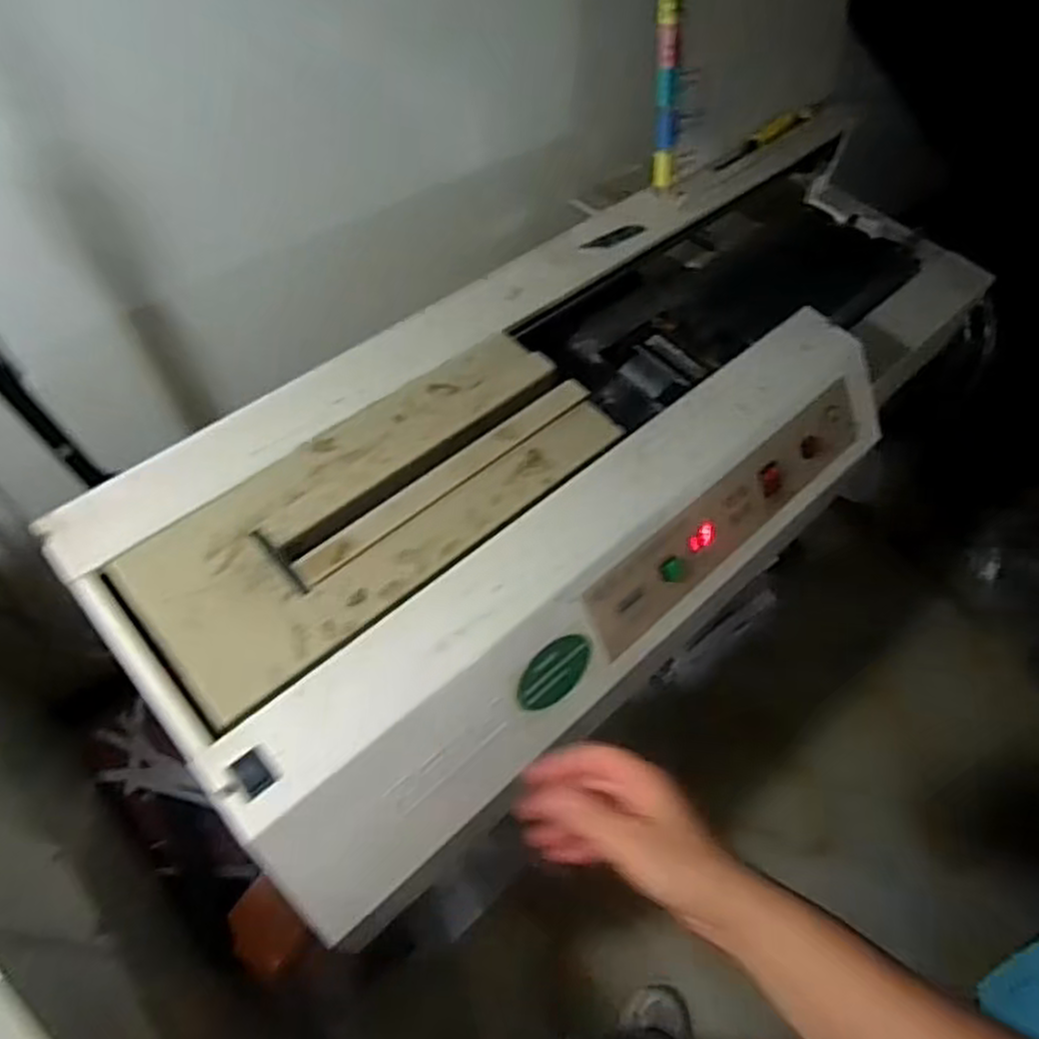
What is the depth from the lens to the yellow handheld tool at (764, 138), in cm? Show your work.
Edge pixels: (713, 168), (814, 107)
Actual size across the view: about 16.2 cm
Size in the image = sqrt((814 - 713)^2 + (168 - 107)^2) = 118 px
Focal length: about 740 px
Depth = focal length * actual size / size in the image = 740 * 16.2 / 118 = 101.6 cm
